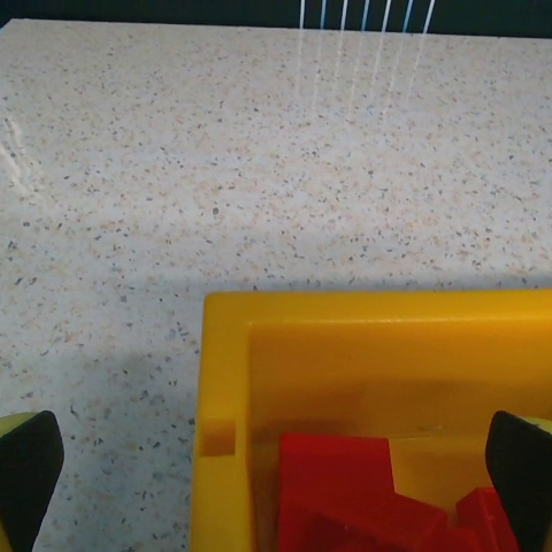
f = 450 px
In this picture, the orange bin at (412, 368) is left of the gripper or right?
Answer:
Right.
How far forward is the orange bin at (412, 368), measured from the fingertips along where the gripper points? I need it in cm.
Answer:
4 cm.
